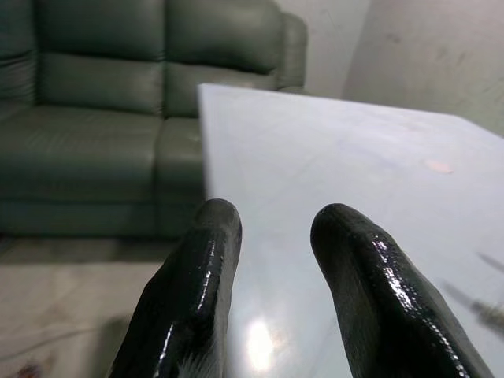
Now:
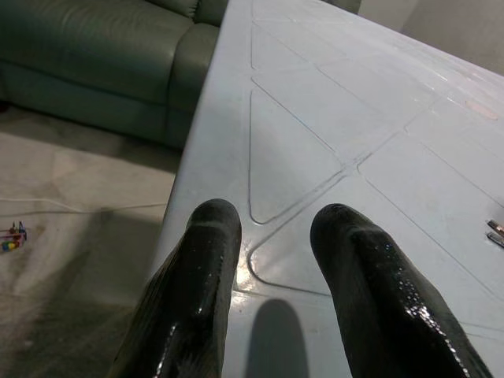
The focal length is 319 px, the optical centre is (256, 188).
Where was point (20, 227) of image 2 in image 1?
[31, 365]
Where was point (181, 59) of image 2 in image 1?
[161, 158]
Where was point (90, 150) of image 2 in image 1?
[87, 261]
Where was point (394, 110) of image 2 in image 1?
[369, 200]
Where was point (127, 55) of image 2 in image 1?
[111, 168]
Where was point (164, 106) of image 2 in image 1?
[153, 204]
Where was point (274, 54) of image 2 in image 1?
[261, 178]
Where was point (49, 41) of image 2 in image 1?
[36, 172]
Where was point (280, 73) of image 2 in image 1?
[273, 199]
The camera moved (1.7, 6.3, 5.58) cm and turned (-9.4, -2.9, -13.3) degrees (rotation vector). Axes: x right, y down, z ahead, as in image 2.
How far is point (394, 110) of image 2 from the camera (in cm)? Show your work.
Same point in image 1: (369, 200)
Lens distortion: small
With the camera's turn undone = (369, 200) rotated by (9.4, 2.9, 13.3) degrees = (388, 176)
Parallax in y = 176 - 110 = 66 px
Pixels from centre = 176 - 188 = -12 px
Depth = (focal length * move down - pixels from centre * move ahead) / parallax = (319 * 6.3 - (-12) * 5.58) / 66 = (2009.7 - (-66.96)) / 66 = 2076.66 / 66 = 31.5 cm
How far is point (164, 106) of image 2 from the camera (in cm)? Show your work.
Same point in image 1: (153, 204)
Lens distortion: small
With the camera's turn undone = (153, 204) rotated by (9.4, 2.9, 13.3) degrees = (175, 130)
Parallax in y = 130 - 106 = 24 px
Pixels from centre = 130 - 188 = -58 px
Depth = (focal length * move down - pixels from centre * move ahead) / parallax = (319 * 6.3 - (-58) * 5.58) / 24 = (2009.7 - (-323.64)) / 24 = 2333.34 / 24 = 97.2 cm
